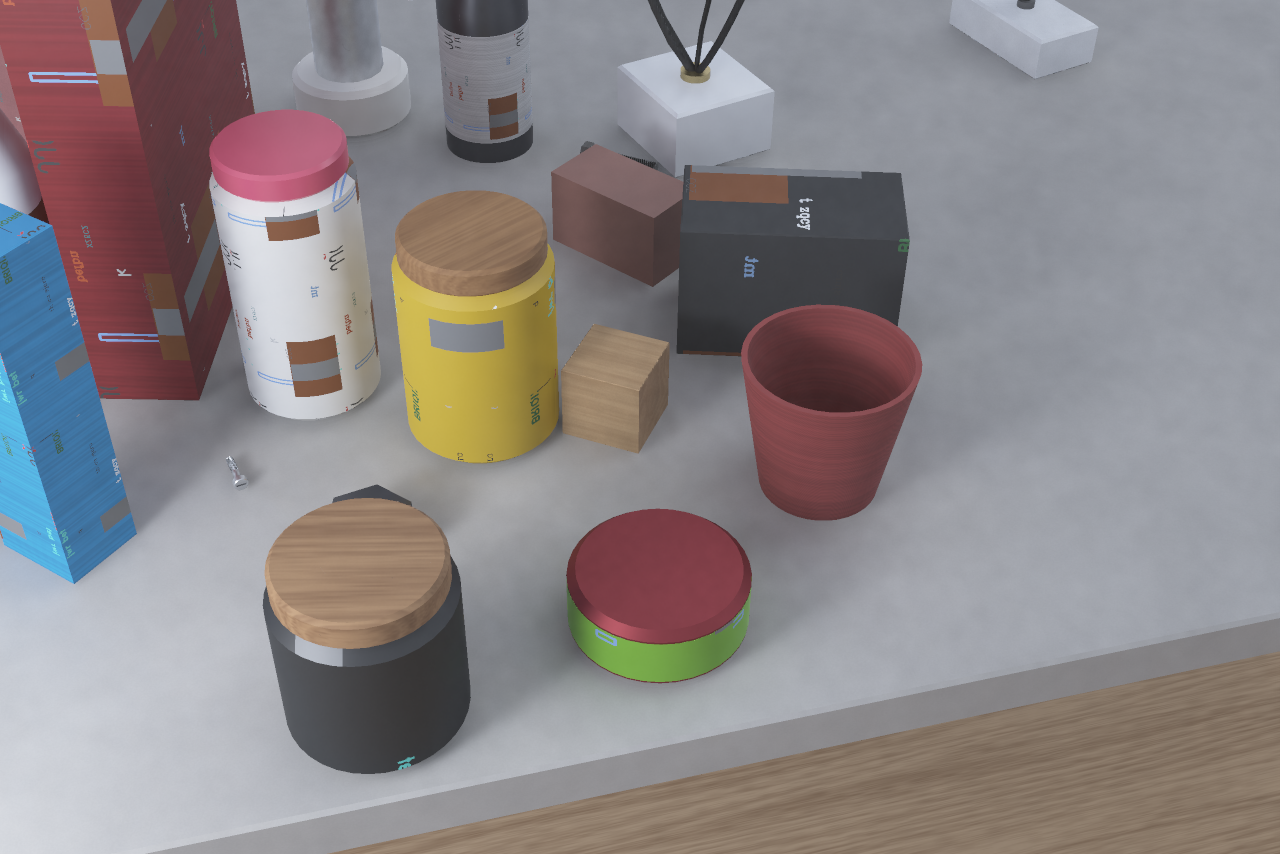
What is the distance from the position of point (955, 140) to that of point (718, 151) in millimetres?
167

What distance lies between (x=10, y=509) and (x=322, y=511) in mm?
187

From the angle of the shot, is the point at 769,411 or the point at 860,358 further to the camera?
the point at 860,358

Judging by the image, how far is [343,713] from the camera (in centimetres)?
65.2

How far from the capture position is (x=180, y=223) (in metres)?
0.830

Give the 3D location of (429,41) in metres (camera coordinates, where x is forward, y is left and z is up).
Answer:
(1.188, 0.156, 0.286)

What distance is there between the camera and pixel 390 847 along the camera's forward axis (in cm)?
161.4

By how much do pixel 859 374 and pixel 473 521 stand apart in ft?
0.689

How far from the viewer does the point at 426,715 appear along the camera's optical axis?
668mm

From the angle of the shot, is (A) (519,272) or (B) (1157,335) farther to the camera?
(B) (1157,335)

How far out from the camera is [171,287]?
82.2 centimetres

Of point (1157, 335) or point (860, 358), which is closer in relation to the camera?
point (860, 358)

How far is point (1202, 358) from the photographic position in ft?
2.980

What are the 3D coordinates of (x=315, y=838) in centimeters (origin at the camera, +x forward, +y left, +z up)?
(67.9, 13.8, -17.4)

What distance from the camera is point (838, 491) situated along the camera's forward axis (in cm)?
78.8

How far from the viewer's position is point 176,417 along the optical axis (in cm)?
86.1

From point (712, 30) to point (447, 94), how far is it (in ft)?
0.843
